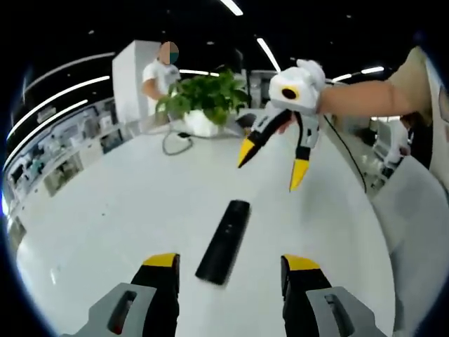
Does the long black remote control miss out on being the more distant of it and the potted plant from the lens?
yes
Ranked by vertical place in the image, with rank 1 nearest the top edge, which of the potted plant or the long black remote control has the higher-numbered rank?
the long black remote control
